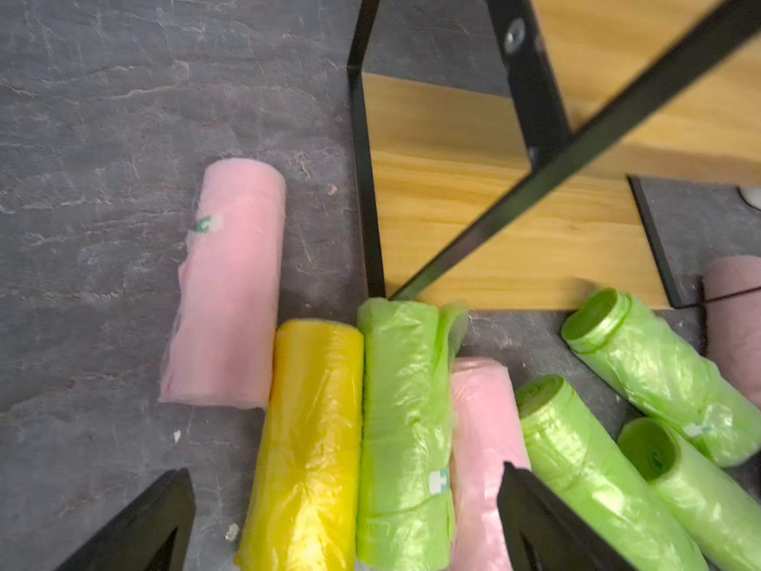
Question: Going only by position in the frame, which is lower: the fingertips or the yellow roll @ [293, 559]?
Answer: the yellow roll @ [293, 559]

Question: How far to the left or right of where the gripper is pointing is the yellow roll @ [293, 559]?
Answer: left: 22 millimetres

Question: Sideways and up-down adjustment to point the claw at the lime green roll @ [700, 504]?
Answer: right: 232 millimetres, then down: 124 millimetres

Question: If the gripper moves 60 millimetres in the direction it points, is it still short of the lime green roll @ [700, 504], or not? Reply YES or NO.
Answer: YES

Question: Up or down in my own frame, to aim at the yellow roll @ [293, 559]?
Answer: down

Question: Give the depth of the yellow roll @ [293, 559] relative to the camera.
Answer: roughly 159 millimetres

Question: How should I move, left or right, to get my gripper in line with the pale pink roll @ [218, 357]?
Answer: left

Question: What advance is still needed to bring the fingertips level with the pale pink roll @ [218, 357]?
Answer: roughly 80 millimetres

